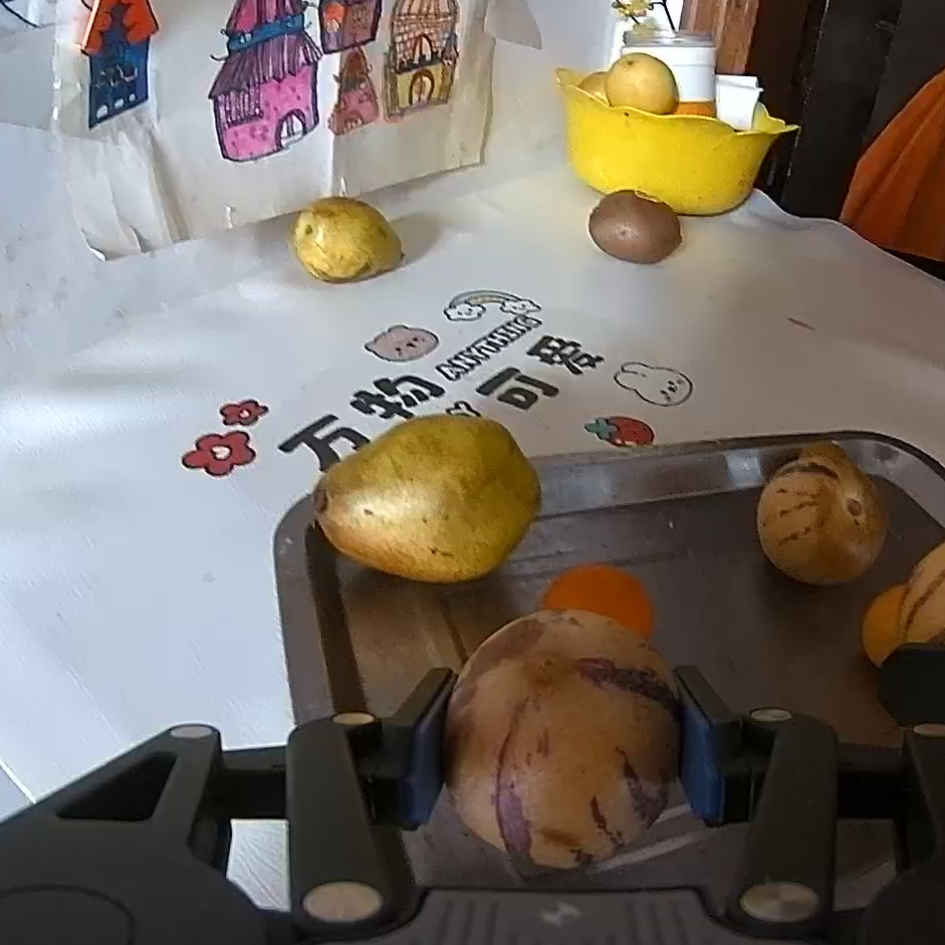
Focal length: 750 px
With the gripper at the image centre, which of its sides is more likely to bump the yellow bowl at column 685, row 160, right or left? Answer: right
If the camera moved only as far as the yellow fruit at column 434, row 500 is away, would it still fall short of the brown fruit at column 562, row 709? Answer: no
